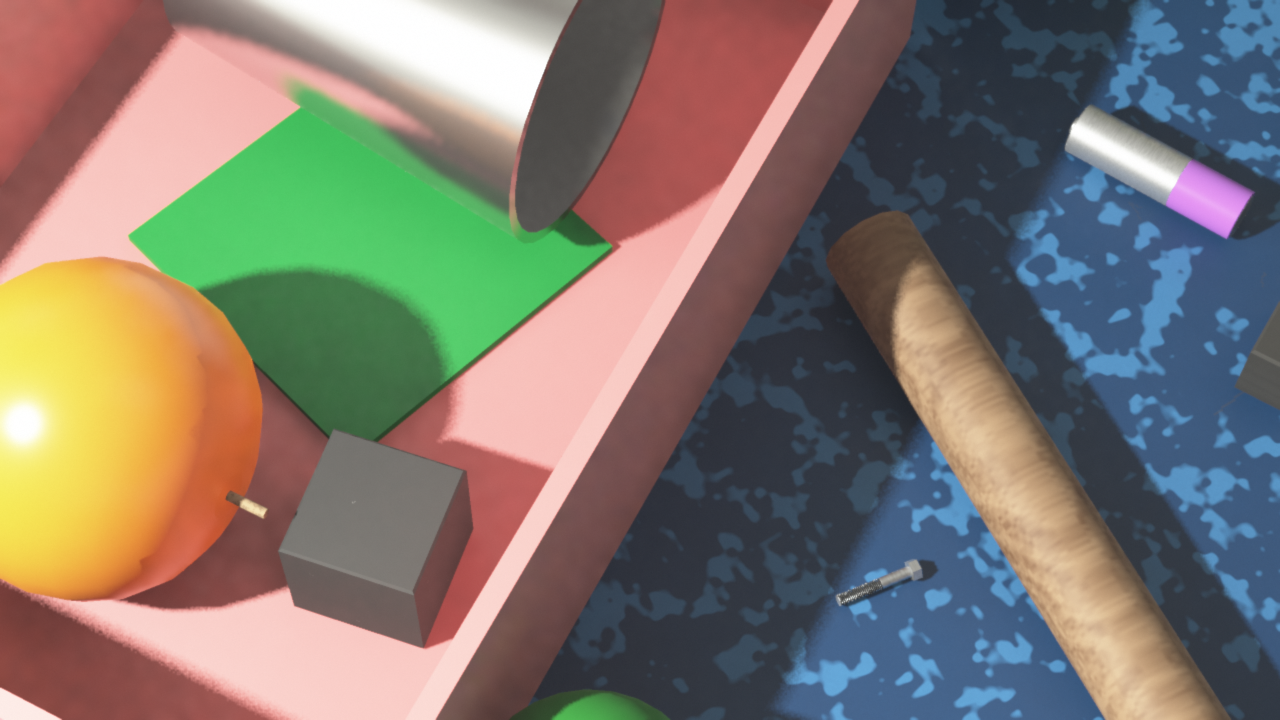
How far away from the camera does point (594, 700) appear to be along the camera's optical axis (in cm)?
54.3

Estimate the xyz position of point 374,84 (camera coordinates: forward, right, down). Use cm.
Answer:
(60.3, -6.5, -6.7)

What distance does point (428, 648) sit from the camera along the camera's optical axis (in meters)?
0.597

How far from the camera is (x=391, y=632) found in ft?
1.948

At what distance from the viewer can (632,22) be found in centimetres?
65.7

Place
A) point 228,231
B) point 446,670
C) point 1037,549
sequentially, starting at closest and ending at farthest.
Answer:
point 446,670
point 1037,549
point 228,231

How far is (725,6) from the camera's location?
0.690 m

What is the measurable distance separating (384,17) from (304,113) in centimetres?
7.9

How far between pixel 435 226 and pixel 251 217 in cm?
4.9

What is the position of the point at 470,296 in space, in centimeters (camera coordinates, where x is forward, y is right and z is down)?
(64.1, -4.4, -1.7)

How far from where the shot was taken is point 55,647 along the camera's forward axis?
59.6cm

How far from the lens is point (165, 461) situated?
0.547m

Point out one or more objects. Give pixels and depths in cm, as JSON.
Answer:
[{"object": "tile", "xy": [355, 273], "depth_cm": 64.4}, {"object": "cube", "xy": [377, 538], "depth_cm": 57.4}]

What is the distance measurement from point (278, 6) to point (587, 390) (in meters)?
0.124

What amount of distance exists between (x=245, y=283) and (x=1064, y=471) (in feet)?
0.707

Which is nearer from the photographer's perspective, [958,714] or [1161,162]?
[958,714]

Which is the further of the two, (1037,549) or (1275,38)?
(1275,38)

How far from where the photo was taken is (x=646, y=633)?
602 millimetres
